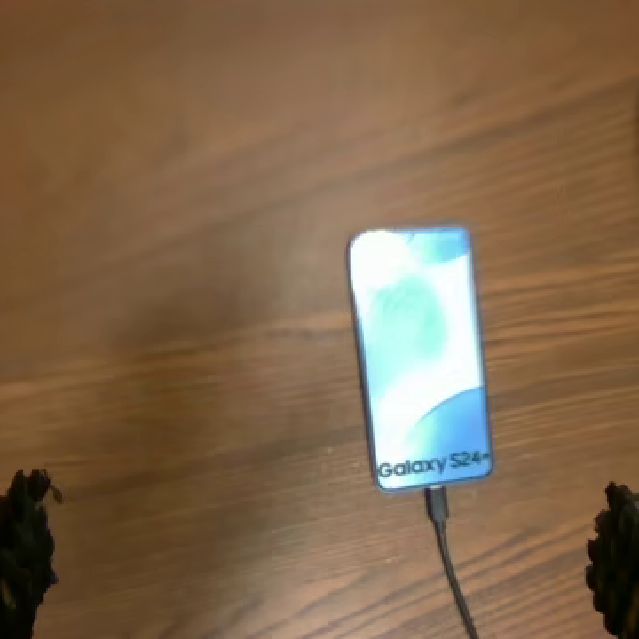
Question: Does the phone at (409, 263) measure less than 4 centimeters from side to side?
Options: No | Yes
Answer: No

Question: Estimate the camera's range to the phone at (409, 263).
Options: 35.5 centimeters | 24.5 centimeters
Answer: 35.5 centimeters

